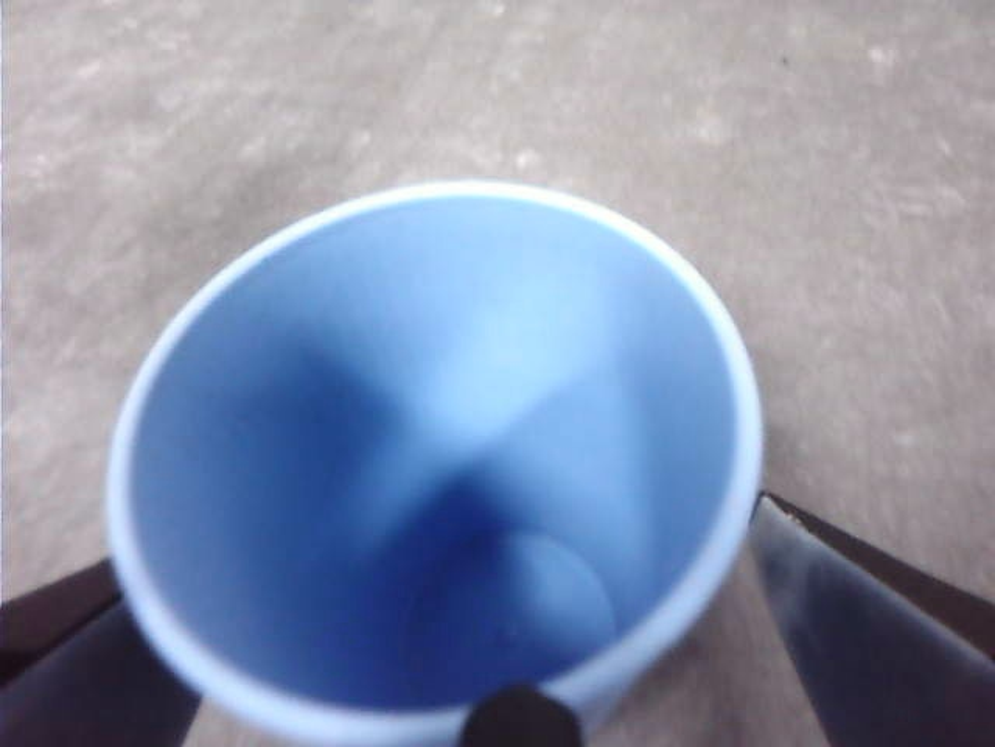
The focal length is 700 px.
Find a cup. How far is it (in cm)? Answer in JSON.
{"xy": [437, 450], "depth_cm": 15.1}
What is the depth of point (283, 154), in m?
0.31
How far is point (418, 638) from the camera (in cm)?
16.7
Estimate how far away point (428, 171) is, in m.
0.29
